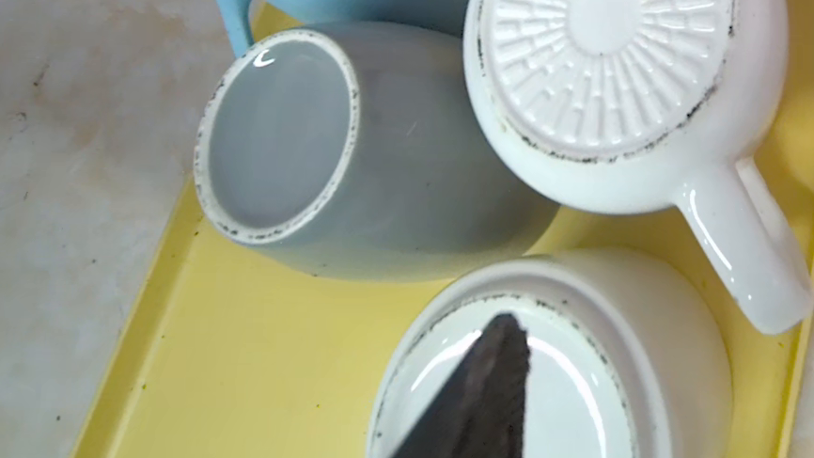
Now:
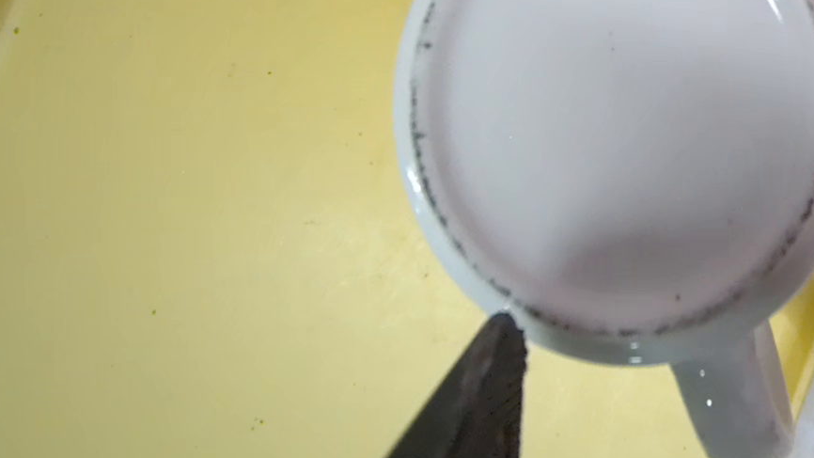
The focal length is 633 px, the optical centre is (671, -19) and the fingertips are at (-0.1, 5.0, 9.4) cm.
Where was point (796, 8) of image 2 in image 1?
[607, 390]
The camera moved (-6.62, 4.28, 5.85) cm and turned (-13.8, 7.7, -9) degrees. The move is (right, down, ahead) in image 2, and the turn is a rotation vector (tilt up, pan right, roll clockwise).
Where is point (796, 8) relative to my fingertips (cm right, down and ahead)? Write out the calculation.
In image 1: (607, 390)
Lens distortion: small
Without the rotation = (607, 390) rotated by (13.8, -7.7, 9) degrees = (484, 188)
Parallax in x = 484 − 796 = -312 px
Pixels from centre = 484 − 671 = -187 px
Depth = (focal length × move right − pixels from centre × move ahead) / parallax = (633 × (-6.62) − (-187) × 5.85) / (-312) = (-4190.46 − (-1093.95)) / (-312) = -3096.51 / (-312) = 9.9 cm
Right of the camera = (x − centre x) × depth / focal length = (796 − 671) × 9.9 / 633 = 2.0 cm
Down from the camera = (y − centre y) × depth / focal length = (8 − (-19)) × 9.9 / 633 = 0.4 cm
From the fingertips = (right, down, depth) − fingertips = (2.0, 0.4, 9.9) − (-0.1, 5.0, 9.4) = (2.1, -4.6, 0.5) cm
If I closed now, would that point be between the fingertips? no
